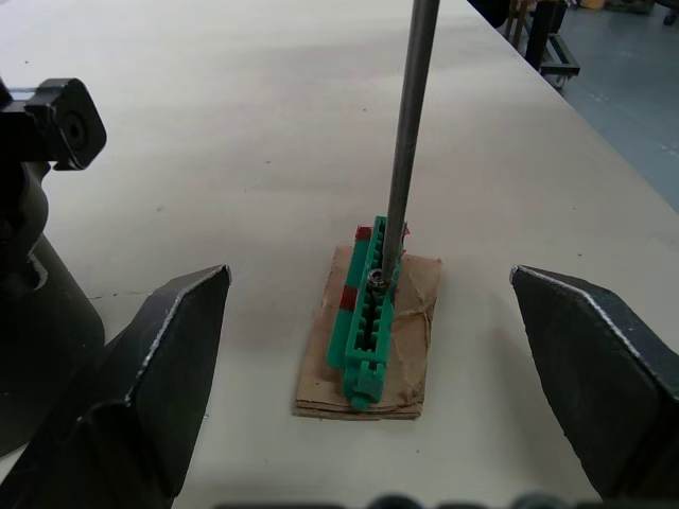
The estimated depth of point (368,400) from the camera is 8.7 centimetres.
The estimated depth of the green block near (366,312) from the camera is 9.1 centimetres.
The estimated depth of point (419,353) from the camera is 9.4 centimetres.
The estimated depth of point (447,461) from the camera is 7.9 centimetres.
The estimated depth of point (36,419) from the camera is 8.4 centimetres.
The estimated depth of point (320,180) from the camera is 14.4 centimetres.
